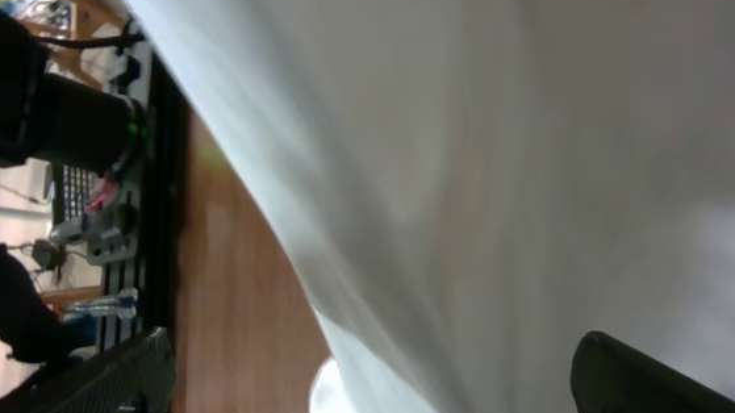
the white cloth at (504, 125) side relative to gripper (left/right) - right
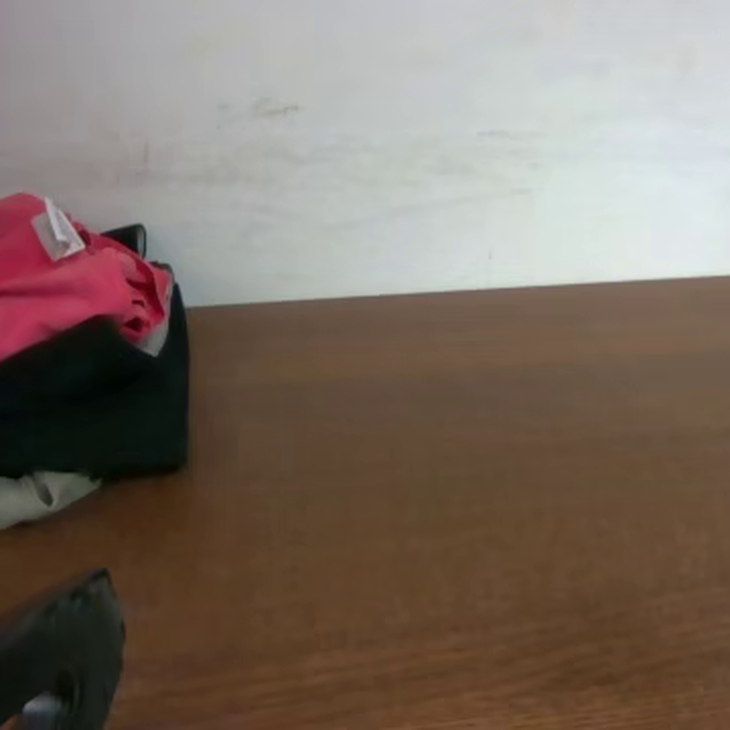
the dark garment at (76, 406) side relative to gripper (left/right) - left
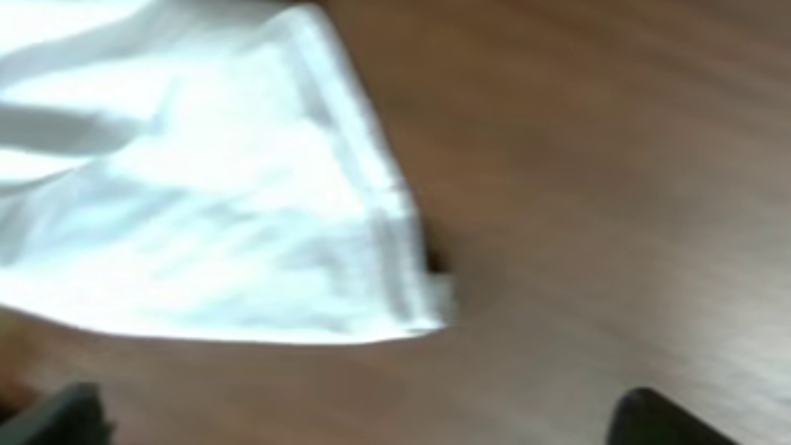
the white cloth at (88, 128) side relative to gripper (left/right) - left
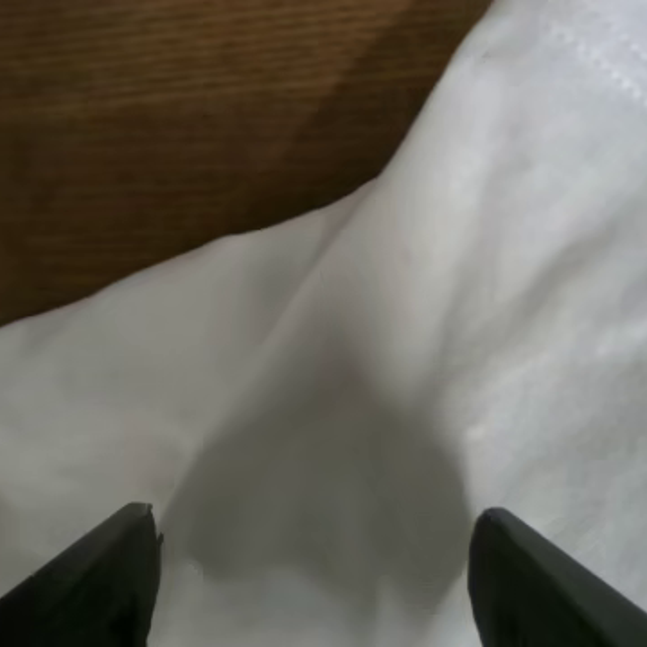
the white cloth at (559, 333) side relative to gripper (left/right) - right
